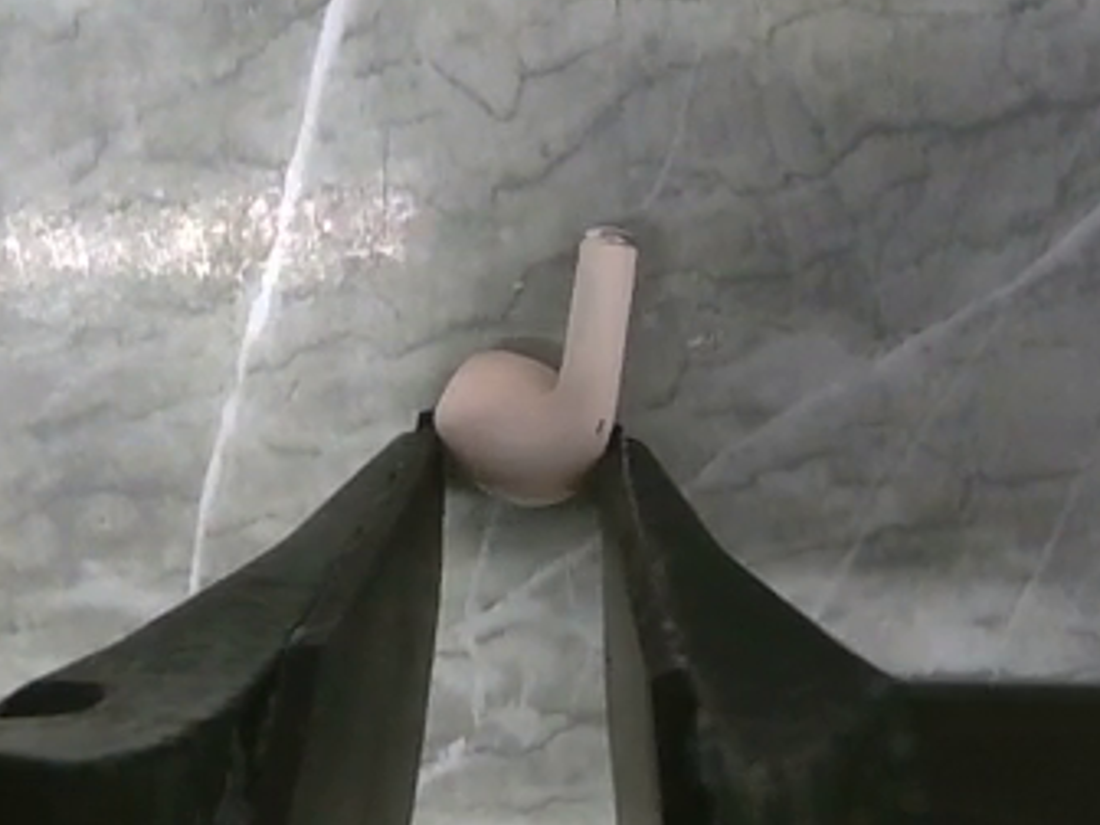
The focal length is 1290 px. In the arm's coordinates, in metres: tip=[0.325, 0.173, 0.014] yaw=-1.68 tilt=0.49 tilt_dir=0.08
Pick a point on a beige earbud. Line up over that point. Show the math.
Beige earbud: pixel (535, 397)
Where the gripper would land: (518, 466)
Gap right in the image ≈ 0.002 m
Gap up in the image ≈ 0.009 m
Image right, in the arm's axes = (cos(yaw), sin(yaw)) = (cos(-1.68), sin(-1.68)) = (-0.109, -0.994)
Image up, in the arm's axes = (-sin(yaw), cos(yaw)) = (0.994, -0.109)
Move = gap right × image right + gap up × image up = 0.002 × (-0.109, -0.994) + 0.009 × (0.994, -0.109) = (0.009, -0.003) m
Goal = tip + move = (0.325, 0.173) + (0.009, -0.003) = (0.334, 0.170) m
Length of the move = √(0.009² + (-0.003)²) = 0.009 m
Lined up to begin with (within 0.02 m)? 0.009 < 0.02, so yes
